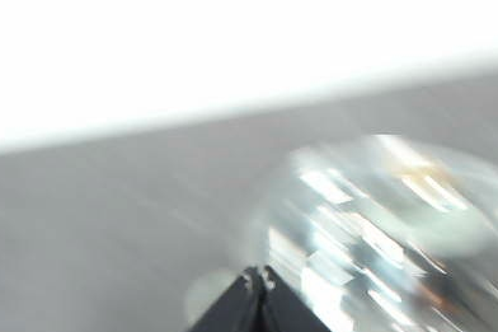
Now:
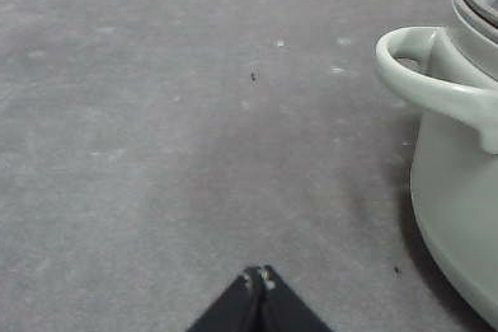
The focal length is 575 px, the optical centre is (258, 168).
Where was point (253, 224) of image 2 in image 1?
out of view
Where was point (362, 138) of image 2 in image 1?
hidden
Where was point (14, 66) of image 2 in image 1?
out of view
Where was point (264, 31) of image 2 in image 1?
[138, 186]
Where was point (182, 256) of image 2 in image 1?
out of view
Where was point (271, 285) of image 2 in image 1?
on the gripper
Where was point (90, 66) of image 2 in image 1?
out of view
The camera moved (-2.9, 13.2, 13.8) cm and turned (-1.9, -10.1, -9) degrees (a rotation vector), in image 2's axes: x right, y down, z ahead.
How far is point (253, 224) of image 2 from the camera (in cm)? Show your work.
In image 1: out of view, so can't triangulate
Depth by eye ≈ 34.3 cm
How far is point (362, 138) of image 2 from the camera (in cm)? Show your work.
In image 1: hidden, so can't triangulate
Depth by eye ≈ 42.5 cm
